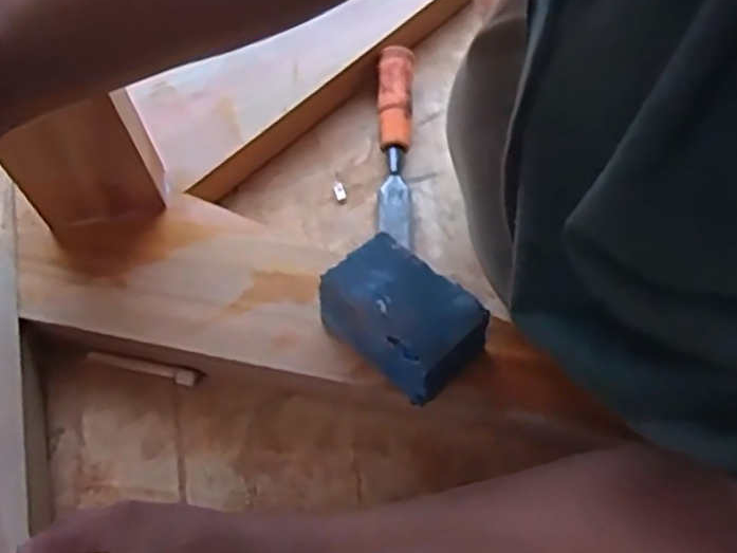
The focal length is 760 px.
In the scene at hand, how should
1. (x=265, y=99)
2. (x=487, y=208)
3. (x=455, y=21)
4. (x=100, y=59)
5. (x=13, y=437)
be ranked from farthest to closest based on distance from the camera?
(x=455, y=21)
(x=265, y=99)
(x=13, y=437)
(x=487, y=208)
(x=100, y=59)

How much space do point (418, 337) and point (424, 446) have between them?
91mm

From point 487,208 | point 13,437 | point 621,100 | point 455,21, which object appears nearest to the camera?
point 621,100

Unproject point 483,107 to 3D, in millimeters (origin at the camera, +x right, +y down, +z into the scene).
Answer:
(56, -81, 365)

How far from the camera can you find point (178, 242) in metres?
0.493

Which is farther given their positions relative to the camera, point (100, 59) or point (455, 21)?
point (455, 21)

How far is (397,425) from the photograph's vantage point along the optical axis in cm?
46.7

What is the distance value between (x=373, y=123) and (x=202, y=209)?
6.22 inches

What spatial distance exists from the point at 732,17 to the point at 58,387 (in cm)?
43.8

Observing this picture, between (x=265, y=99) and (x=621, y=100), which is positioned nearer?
(x=621, y=100)

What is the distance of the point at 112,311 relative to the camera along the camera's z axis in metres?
0.471

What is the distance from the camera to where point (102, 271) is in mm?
493

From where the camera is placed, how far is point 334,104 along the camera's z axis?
1.905 ft

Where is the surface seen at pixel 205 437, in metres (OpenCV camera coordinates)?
(-0.100, 0.099, 0.467)

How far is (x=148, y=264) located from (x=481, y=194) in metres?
0.224

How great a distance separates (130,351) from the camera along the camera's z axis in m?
0.487

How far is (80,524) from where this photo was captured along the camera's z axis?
0.390 metres

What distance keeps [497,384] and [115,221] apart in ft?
0.886

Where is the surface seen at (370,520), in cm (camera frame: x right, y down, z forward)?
(0.1, 12.3, 38.1)

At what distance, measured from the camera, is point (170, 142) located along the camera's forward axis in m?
0.529

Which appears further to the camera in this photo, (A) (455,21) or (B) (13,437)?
(A) (455,21)

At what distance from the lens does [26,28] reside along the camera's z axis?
0.965 feet

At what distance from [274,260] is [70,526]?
191mm
